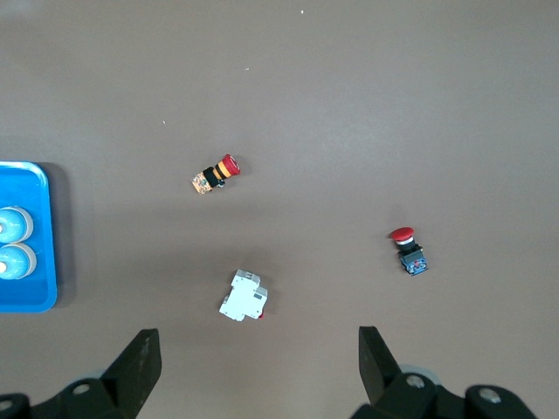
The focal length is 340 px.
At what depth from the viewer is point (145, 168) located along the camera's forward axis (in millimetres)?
584

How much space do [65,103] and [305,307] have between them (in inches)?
21.60

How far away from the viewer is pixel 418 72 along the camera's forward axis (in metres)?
0.56

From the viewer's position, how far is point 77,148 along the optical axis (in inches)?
22.86

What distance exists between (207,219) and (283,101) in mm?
241

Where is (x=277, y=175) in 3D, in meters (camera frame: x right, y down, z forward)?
(-0.007, -0.062, 0.584)

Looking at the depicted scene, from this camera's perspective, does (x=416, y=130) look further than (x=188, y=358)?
No

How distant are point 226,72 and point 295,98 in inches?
4.85

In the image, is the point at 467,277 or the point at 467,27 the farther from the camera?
the point at 467,277

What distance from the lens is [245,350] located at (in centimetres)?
62.7

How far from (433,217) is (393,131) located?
6.59 inches

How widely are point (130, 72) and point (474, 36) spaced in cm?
57.5

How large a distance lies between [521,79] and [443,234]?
0.29 m

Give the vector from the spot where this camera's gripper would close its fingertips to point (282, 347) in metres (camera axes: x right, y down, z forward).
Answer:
(0.013, 0.195, 0.462)

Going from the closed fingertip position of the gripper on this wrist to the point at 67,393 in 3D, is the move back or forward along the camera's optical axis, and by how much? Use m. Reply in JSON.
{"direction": "back", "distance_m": 0.062}

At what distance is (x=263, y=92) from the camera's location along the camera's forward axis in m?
0.57

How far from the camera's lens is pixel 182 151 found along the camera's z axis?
0.58 metres

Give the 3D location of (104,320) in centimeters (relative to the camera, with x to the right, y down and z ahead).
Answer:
(-32.8, 20.4, 62.1)

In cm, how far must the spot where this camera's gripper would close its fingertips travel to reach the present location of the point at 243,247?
44.1

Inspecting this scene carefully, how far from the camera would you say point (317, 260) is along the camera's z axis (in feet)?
1.98

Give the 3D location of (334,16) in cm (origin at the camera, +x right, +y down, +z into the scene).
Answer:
(8.6, -32.0, 55.0)

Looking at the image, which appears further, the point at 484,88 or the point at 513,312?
the point at 513,312

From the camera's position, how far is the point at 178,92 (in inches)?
22.33

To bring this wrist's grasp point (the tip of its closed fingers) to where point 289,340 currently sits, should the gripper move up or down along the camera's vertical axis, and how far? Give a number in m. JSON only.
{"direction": "down", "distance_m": 0.179}

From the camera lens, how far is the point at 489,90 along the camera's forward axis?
56.3cm
